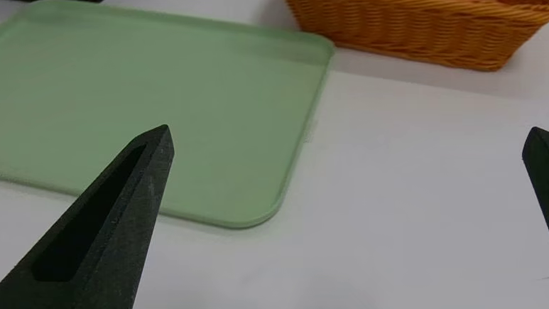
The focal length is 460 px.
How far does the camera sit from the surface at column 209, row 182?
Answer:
about 14.6 inches
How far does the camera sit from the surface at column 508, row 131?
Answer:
about 15.9 inches
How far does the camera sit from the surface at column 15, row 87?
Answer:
about 18.4 inches
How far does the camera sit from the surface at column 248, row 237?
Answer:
about 13.1 inches
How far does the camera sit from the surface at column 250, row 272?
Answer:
about 12.3 inches
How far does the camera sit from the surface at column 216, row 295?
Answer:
about 11.9 inches
